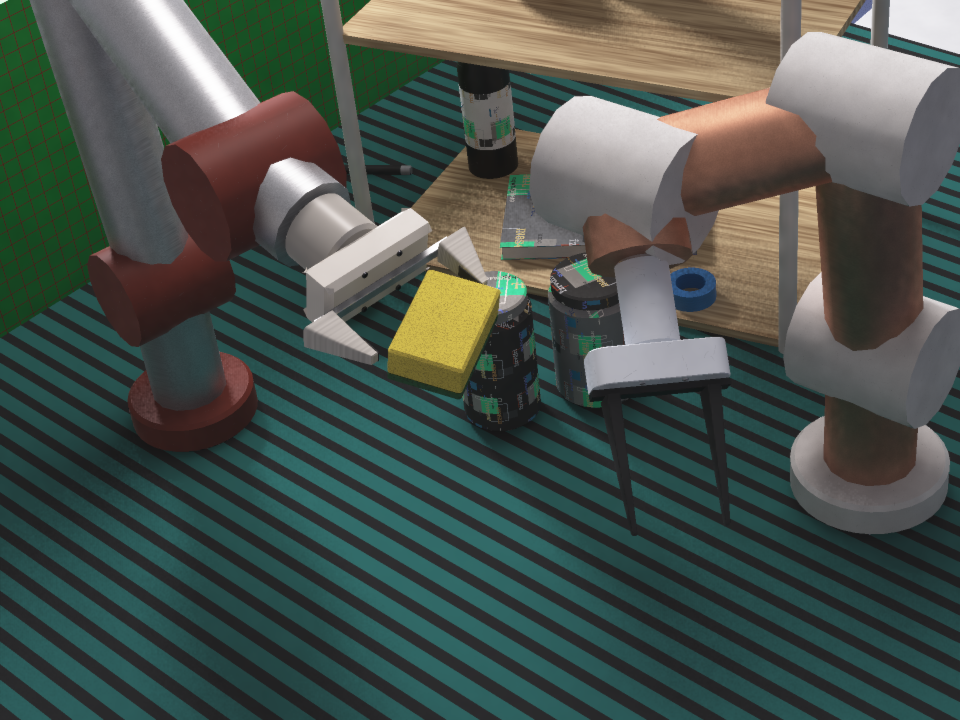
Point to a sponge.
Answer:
[443,334]

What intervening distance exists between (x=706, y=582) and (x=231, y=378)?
54.5 centimetres

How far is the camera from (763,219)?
1999 mm

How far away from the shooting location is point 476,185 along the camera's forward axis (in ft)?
6.928

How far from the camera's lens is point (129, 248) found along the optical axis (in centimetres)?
167.7

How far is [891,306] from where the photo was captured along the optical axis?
1.474m

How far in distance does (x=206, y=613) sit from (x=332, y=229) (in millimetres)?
465

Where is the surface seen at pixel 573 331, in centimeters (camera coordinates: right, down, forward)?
(9.0, -2.8, 172.5)

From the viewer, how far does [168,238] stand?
5.519 feet

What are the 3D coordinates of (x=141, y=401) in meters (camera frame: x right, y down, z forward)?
(-0.343, 0.042, 1.810)

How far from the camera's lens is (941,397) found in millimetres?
1564

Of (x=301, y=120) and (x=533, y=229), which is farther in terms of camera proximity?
(x=533, y=229)

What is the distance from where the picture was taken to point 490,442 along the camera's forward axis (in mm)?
1761

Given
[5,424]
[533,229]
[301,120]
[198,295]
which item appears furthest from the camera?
[533,229]

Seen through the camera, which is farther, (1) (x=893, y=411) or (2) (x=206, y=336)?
(2) (x=206, y=336)

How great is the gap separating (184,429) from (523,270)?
42.7cm

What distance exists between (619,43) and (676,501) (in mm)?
462

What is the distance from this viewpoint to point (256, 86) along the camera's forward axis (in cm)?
225.5
